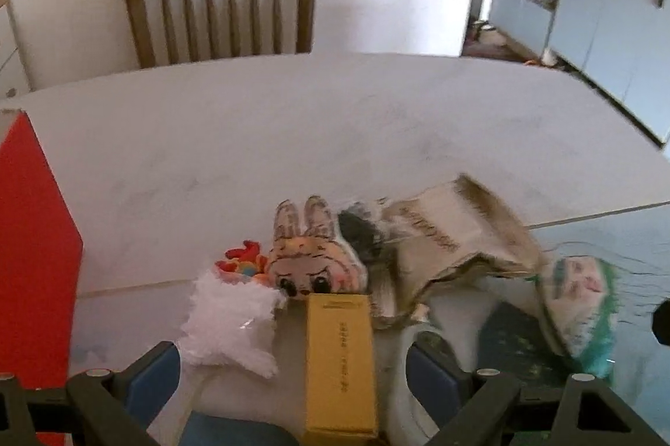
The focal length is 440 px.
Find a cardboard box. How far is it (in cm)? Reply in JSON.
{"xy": [342, 417], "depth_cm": 17.1}
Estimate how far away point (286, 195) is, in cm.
30.7
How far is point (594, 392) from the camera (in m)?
0.075
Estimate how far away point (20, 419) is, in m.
0.069
